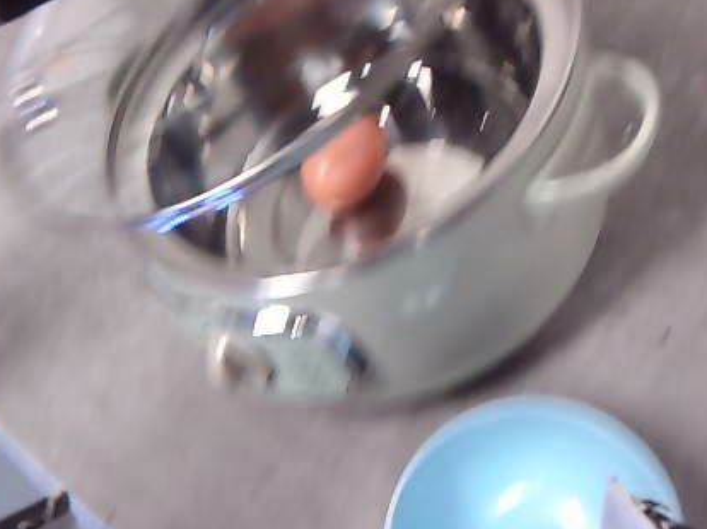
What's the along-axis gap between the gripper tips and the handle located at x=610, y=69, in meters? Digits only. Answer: 0.239
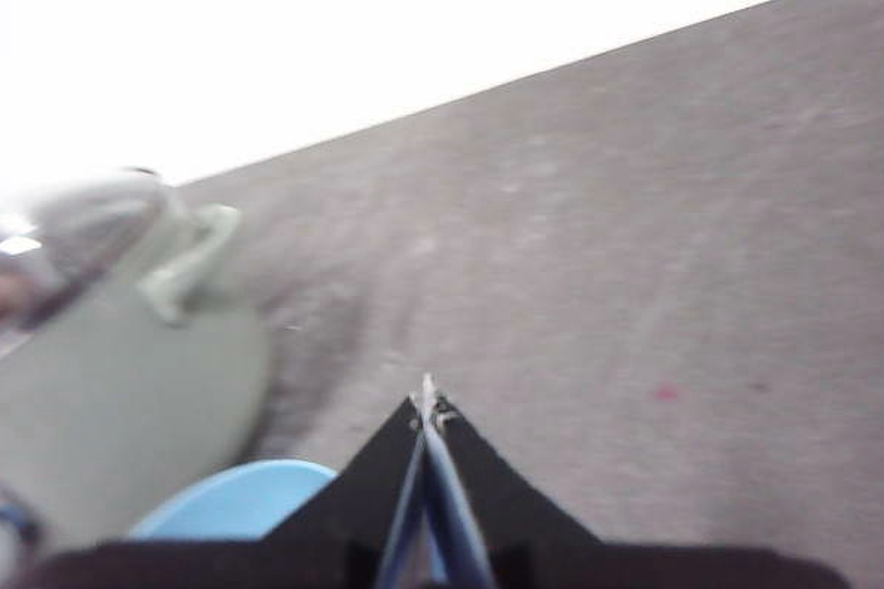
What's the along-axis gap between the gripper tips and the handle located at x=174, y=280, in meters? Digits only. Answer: 0.170
